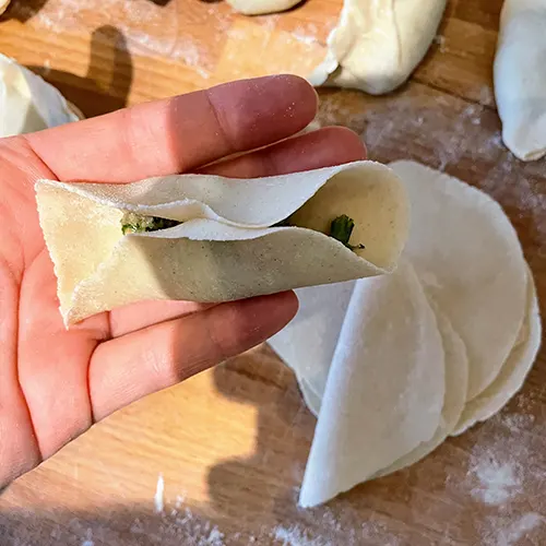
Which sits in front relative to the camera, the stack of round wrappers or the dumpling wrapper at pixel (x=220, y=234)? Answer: the dumpling wrapper
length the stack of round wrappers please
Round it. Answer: 4 inches
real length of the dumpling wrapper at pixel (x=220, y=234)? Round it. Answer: 3 inches
